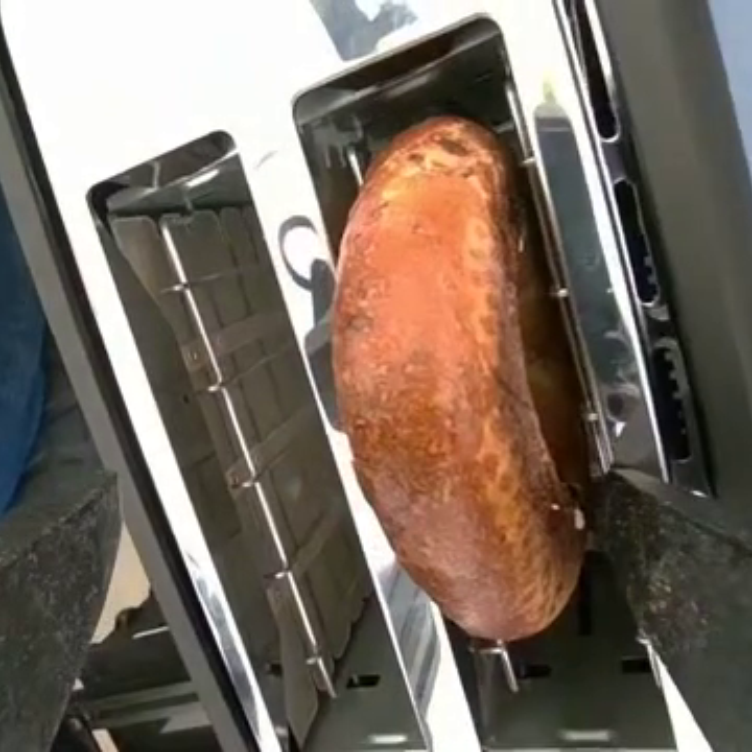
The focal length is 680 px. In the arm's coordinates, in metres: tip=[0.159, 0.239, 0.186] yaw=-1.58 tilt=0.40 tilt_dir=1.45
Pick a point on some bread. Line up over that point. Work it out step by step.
Bread: pixel (456, 377)
Going straight down, the gripper lands at: (359, 496)
Offset right in the image ≈ 0.015 m
Offset up in the image ≈ 0.023 m
Image right, in the arm's axes = (cos(yaw), sin(yaw)) = (cos(-1.58), sin(-1.58)) = (-0.009, -1.000)
Image up, in the arm's axes = (-sin(yaw), cos(yaw)) = (1.000, -0.009)
Move = offset right * image right + offset up * image up = 0.015 * (-0.009, -1.000) + 0.023 * (1.000, -0.009) = (0.023, -0.015) m
Goal = tip + move = (0.159, 0.239) + (0.023, -0.015) = (0.182, 0.224) m
Distance to move = sqrt(0.023^2 + (-0.015)^2) = 0.027 m
Lined up before moving (within 0.02 m)? 0.027 >= 0.02, so no
